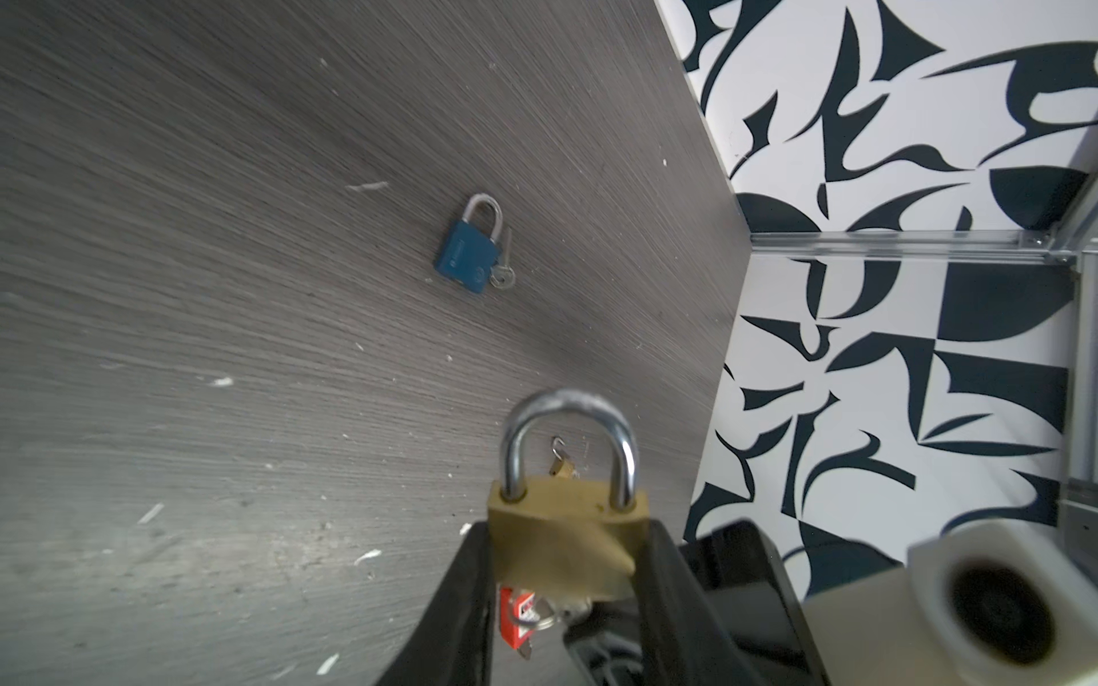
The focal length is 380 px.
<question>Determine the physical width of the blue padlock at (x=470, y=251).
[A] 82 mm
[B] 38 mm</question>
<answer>[B]</answer>
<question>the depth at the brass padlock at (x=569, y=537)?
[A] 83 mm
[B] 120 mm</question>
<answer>[A]</answer>
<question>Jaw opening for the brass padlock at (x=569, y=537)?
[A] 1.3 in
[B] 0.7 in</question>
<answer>[A]</answer>
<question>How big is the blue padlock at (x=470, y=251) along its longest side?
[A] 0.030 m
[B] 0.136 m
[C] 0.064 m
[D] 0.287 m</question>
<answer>[C]</answer>
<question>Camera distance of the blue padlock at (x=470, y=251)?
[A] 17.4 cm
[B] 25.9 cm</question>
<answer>[B]</answer>
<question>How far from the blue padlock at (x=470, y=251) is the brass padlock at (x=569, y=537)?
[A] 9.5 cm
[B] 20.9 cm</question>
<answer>[B]</answer>
